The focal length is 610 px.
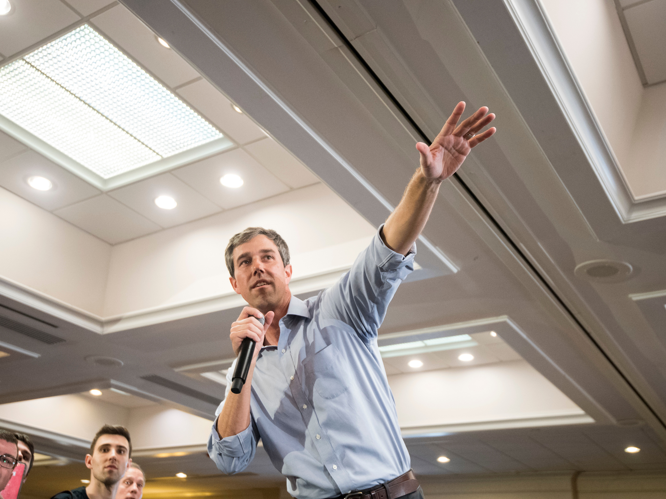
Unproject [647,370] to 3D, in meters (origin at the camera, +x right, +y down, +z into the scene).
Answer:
(2.74, 1.06, 5.38)

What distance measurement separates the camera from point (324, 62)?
265 centimetres

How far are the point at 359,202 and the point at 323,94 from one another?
958 millimetres

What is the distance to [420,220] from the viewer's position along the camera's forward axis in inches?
56.4

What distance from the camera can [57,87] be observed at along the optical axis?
155 inches

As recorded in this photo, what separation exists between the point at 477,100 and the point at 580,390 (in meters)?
4.22

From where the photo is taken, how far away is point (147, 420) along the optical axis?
1014cm

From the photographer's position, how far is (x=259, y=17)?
2.44 m

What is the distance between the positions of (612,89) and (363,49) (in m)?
1.63

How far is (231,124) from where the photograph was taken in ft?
13.8

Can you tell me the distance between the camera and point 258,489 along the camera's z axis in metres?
12.7

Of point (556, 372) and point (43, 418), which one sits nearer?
point (556, 372)

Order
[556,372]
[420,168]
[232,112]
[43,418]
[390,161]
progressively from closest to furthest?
1. [420,168]
2. [390,161]
3. [232,112]
4. [556,372]
5. [43,418]

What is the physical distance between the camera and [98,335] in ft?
17.9

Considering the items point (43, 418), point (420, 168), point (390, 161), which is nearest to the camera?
point (420, 168)

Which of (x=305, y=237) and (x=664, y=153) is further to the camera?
(x=305, y=237)

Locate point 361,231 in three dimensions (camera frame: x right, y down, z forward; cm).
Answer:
(21, -14, 458)

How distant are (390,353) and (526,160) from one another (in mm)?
4674

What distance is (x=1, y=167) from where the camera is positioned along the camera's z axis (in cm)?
473

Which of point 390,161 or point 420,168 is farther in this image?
point 390,161

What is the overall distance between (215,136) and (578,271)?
267 cm

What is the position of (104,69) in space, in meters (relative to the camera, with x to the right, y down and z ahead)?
(-1.42, -1.12, 3.80)

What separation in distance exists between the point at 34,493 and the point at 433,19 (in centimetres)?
1510
